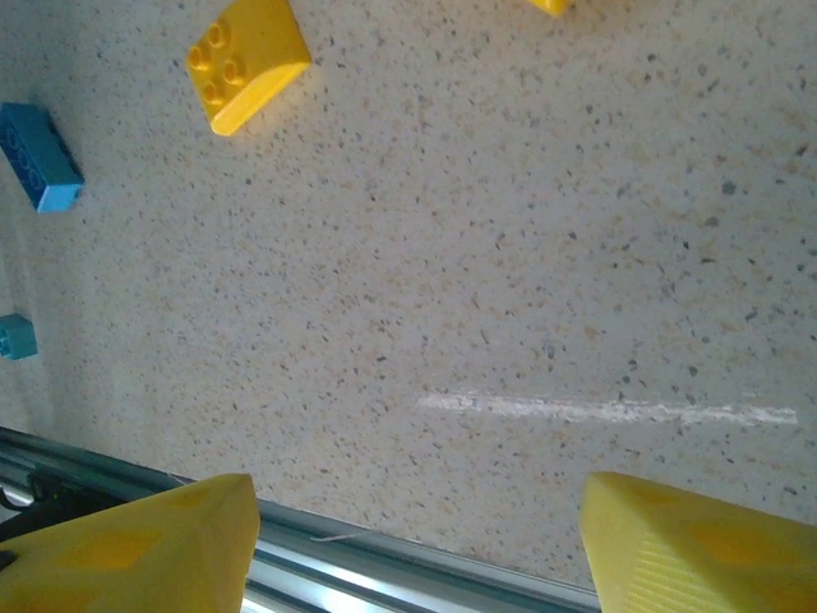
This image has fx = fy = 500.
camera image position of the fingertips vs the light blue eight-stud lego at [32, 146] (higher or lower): lower
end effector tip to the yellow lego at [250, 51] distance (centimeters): 19.0
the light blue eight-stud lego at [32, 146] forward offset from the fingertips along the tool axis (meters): 0.262
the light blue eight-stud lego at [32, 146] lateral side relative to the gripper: left
